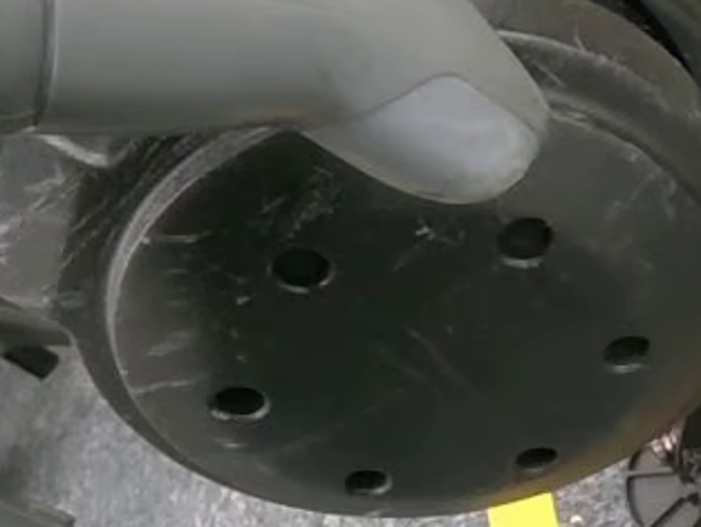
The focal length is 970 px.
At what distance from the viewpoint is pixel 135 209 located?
0.14 m

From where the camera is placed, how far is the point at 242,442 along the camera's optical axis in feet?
0.58

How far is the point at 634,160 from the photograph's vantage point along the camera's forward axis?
0.14 metres

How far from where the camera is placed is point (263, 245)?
0.478ft

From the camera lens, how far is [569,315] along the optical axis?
15.6cm

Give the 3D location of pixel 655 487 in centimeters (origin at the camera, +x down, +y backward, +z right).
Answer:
(17.8, -73.3, 24.3)

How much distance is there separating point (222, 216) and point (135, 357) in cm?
3.3

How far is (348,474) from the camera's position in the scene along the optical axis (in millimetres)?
184

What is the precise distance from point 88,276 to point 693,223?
94mm

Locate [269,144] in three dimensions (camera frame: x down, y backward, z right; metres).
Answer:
(-0.016, -0.136, -0.010)

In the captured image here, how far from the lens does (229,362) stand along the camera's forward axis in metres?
0.16

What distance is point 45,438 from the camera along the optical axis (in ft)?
4.95

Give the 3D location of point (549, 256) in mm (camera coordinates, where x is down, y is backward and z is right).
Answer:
(-1, -148, 31)

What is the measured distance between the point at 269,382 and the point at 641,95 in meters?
0.08

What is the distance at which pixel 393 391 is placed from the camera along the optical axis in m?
0.17
